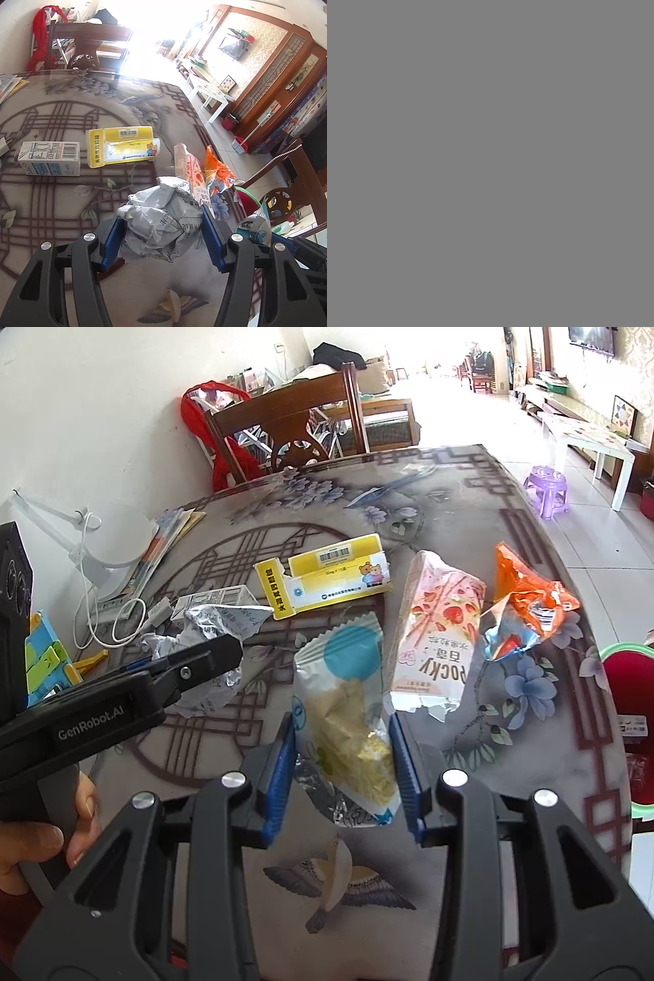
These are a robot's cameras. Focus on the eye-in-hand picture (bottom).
Question: Roughly how far is the white-and-blue snack wrapper at column 346, row 708 from pixel column 508, row 712 in the actual scene? Answer in inches. A rough figure will do.
Answer: About 8 in apart.

Question: Please report the distance between the lens and pixel column 189, row 519. Answer in inches. A rough figure will do.
Answer: It's roughly 25 in from the lens.

Question: is the camera less than 5.7 in away from the white-and-blue snack wrapper at column 346, row 708
Answer: Yep

Question: depth of pixel column 261, row 793
Answer in inches. A rough figure will do.
Answer: Looks like 3 in.

